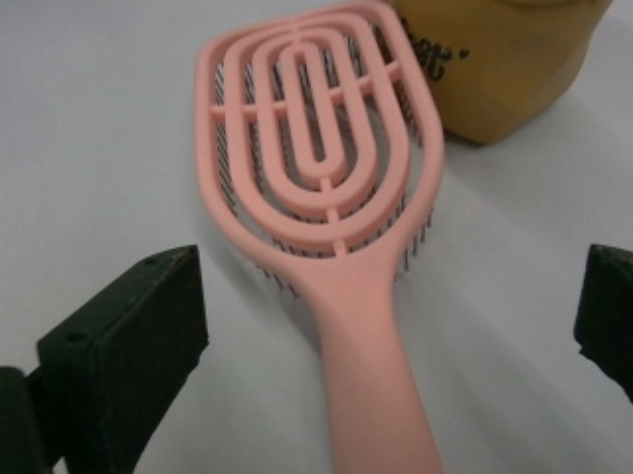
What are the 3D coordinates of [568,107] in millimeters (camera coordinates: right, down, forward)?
(107, -55, 174)

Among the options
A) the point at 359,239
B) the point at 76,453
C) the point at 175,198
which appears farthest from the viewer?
the point at 175,198

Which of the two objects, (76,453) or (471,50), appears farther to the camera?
(471,50)

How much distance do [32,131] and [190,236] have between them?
90mm

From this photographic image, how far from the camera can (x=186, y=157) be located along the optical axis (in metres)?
0.173

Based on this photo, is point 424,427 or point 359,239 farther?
point 359,239

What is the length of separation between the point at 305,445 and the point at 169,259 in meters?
0.065

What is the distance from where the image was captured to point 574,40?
131 mm

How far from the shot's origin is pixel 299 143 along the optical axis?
12.9 cm

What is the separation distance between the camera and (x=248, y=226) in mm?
152

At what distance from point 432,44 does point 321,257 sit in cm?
8.2

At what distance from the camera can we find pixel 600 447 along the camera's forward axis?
0.109 meters

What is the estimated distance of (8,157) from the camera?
179mm

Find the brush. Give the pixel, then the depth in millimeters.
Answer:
[331,188], 122 millimeters

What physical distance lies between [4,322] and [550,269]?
175mm

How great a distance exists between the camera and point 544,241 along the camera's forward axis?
0.466 ft

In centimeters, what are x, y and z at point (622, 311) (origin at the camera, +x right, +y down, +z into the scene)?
(5.8, 1.4, 7.6)

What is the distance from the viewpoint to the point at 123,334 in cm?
6.7
